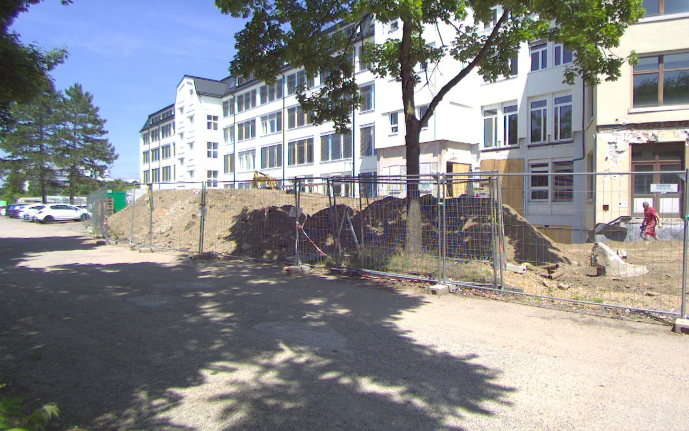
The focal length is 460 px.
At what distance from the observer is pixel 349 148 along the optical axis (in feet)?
150

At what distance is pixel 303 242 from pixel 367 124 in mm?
32706

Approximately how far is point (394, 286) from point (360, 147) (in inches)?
1470

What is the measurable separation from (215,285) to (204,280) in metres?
0.65

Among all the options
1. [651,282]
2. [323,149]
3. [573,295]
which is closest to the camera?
[573,295]

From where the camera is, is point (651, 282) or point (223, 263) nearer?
point (651, 282)

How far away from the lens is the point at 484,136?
36.7m

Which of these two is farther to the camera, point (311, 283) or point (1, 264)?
point (1, 264)

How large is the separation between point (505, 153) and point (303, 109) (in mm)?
22946

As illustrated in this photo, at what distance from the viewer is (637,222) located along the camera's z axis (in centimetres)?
1813

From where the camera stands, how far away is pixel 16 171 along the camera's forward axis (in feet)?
180

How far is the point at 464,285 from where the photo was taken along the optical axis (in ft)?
26.7

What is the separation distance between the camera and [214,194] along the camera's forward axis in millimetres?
19460

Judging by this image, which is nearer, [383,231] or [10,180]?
[383,231]

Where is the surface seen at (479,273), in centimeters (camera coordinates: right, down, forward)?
(242, 100, 826)

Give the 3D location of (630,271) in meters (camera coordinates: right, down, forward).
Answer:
(6.71, 1.26, 10.66)

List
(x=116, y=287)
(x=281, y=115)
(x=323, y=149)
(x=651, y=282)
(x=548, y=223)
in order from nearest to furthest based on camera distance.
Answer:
(x=116, y=287), (x=651, y=282), (x=548, y=223), (x=323, y=149), (x=281, y=115)

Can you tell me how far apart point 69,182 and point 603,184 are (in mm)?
61992

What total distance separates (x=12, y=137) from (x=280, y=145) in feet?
105

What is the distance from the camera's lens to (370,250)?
10.9m

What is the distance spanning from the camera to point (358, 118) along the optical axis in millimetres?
44765

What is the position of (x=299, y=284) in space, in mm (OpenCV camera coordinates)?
(-791, 1183, 8254)

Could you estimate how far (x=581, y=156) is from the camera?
92.7 ft
